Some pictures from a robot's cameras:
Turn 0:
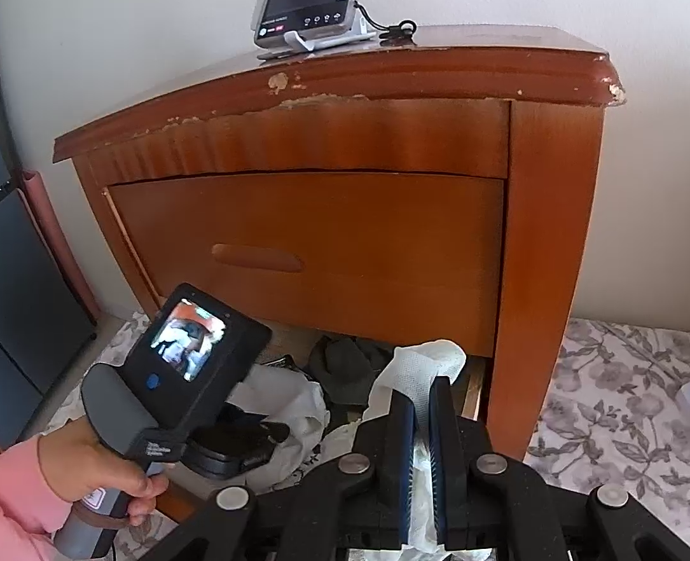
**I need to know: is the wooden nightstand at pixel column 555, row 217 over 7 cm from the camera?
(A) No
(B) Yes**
B

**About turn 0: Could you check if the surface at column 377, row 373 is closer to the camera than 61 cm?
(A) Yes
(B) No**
A

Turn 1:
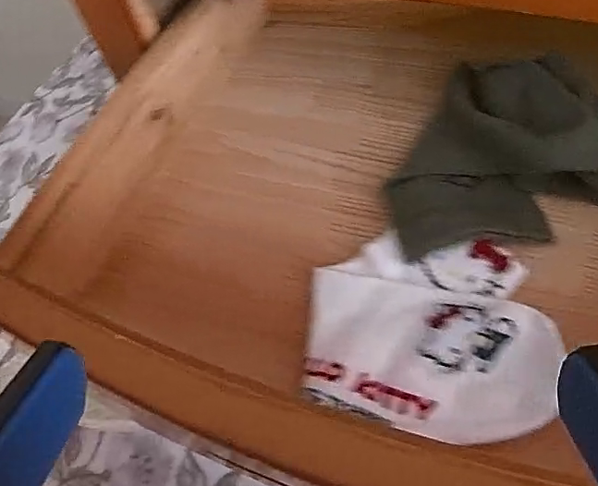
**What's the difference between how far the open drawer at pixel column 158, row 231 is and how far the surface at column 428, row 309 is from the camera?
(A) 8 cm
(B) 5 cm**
A

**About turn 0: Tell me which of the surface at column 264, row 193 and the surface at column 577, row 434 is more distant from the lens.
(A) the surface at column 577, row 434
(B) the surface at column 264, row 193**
A

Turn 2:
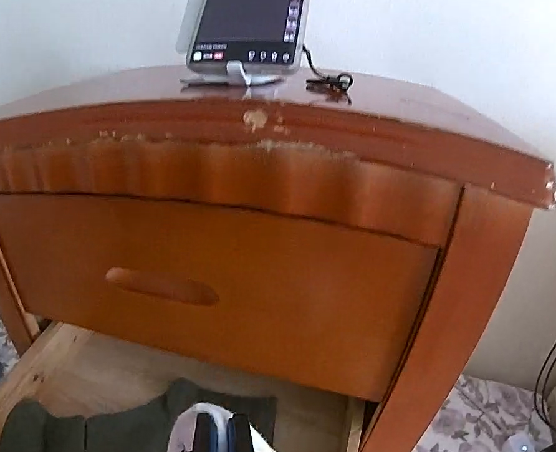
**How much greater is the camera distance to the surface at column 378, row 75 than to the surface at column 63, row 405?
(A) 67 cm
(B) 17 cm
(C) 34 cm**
B

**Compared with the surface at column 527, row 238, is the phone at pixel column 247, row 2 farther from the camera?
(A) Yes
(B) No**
B

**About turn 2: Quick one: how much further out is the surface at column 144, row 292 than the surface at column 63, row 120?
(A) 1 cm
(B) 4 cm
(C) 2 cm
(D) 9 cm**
D

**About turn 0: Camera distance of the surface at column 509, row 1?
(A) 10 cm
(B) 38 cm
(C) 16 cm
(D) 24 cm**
B

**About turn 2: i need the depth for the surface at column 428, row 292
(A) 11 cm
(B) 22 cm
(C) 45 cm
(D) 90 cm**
B

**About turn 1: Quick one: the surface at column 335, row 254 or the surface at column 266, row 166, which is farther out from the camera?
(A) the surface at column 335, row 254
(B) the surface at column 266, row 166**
B

